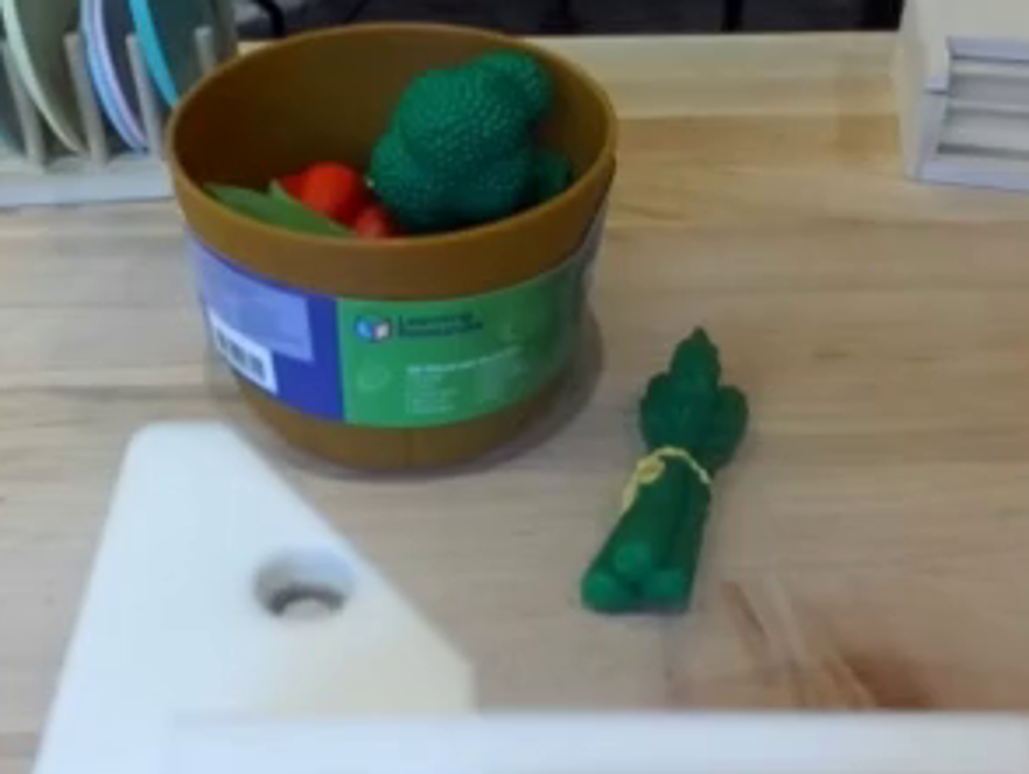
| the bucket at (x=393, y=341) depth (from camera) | 364 millimeters |
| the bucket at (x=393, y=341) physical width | 116 millimeters |
